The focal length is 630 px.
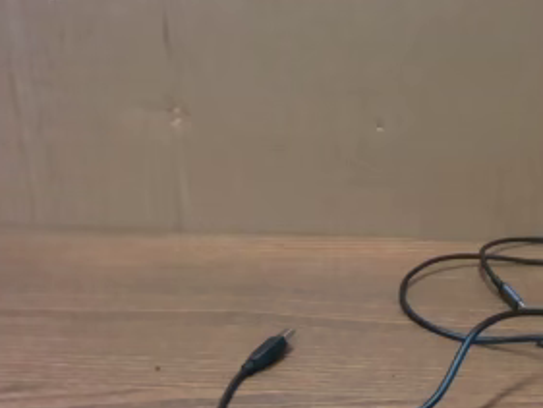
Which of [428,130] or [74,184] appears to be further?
[74,184]

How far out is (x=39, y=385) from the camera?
424 mm

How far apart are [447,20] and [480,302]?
0.251 m

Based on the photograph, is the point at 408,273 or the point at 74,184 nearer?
the point at 408,273

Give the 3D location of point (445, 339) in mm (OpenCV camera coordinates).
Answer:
(130, 101, 452)

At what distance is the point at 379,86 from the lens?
58.2cm

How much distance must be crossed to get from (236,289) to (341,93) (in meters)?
0.204

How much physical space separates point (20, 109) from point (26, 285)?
0.588ft

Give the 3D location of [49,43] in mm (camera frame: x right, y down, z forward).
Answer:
(-196, -143, 617)

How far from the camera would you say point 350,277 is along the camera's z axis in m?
0.551

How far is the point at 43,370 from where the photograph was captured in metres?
0.440

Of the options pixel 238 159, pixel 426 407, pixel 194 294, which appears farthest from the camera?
pixel 238 159

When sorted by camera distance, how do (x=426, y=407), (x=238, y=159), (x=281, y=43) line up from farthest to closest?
(x=238, y=159) > (x=281, y=43) > (x=426, y=407)

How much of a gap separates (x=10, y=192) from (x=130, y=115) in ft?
0.502

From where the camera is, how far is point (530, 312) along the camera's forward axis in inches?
18.66

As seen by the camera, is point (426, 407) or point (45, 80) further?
point (45, 80)

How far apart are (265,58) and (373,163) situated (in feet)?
0.456

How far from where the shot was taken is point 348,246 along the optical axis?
0.614 metres

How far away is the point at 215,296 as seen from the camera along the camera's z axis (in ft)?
1.727

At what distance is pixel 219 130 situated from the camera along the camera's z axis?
62.0 centimetres

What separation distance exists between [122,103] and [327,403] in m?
0.365

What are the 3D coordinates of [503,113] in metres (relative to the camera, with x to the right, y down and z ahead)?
(0.218, -0.086, 0.572)

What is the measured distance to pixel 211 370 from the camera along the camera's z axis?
43.1 cm
